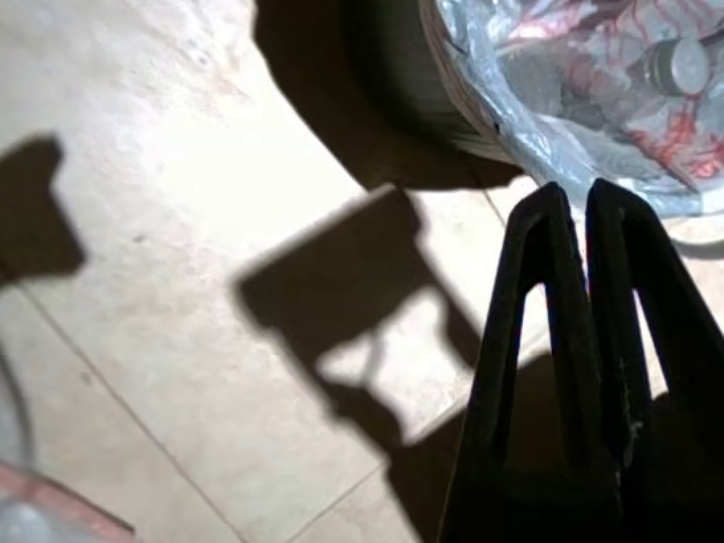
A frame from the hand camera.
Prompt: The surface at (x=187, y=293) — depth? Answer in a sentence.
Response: In this image, the depth of the surface at (x=187, y=293) is roughly 26.8 inches.

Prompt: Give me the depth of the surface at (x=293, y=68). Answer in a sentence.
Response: The camera is separated from the surface at (x=293, y=68) by 28.5 inches.

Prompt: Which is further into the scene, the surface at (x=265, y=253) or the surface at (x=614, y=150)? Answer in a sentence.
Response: Comparing the surface at (x=265, y=253) with the surface at (x=614, y=150), the object at greater depth is the surface at (x=265, y=253).

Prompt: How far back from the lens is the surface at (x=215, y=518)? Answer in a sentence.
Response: The estimated depth of the surface at (x=215, y=518) from the camera is 27.8 inches.

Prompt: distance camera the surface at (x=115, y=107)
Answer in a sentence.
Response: The surface at (x=115, y=107) has a depth from the camera of 27.4 inches.

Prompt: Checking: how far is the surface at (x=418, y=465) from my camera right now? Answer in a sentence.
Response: The camera is separated from the surface at (x=418, y=465) by 29.3 inches.

